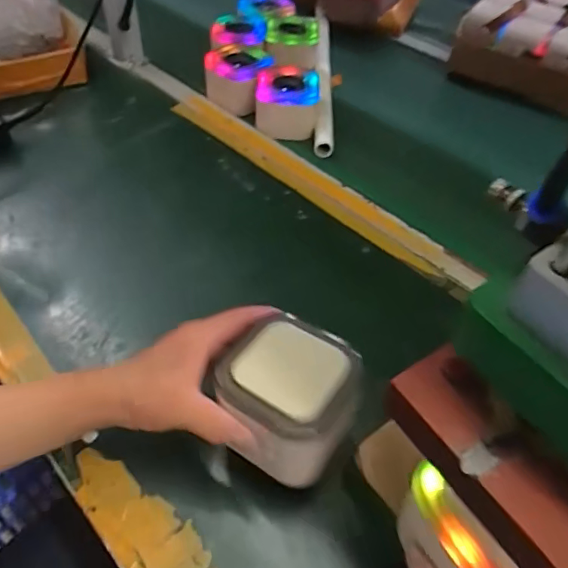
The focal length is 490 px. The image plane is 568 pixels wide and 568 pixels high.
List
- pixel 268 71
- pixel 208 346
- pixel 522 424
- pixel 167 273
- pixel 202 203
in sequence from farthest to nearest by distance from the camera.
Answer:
pixel 268 71
pixel 202 203
pixel 167 273
pixel 208 346
pixel 522 424

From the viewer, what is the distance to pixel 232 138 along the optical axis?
688 millimetres

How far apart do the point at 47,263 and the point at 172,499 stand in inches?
11.34

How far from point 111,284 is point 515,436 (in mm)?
410

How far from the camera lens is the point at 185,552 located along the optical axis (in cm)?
36.1

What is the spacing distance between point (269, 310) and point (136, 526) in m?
0.189

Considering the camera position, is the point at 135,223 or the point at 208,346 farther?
the point at 135,223

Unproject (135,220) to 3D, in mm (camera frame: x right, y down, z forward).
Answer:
(-176, -76, 567)

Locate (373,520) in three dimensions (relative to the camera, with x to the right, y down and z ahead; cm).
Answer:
(6.4, 17.1, 36.9)

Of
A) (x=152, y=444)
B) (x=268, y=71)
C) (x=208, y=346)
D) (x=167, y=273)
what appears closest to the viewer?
(x=208, y=346)

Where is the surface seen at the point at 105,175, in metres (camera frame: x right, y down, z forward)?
(-0.227, -0.138, 0.603)

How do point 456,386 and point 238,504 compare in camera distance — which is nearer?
point 456,386

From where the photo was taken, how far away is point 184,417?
1.108ft

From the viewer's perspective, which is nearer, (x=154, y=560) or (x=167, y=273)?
(x=154, y=560)

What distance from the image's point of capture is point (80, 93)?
0.768m

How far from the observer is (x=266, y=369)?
0.336 metres

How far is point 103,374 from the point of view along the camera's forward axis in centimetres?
35.6

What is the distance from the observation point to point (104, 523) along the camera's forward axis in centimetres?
36.9

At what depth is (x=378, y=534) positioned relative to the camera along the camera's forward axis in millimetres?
365

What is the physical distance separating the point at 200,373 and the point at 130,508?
0.425ft

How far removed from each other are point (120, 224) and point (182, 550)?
351 millimetres

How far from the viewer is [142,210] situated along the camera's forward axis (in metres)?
0.577

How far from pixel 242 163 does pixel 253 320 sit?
0.335 meters
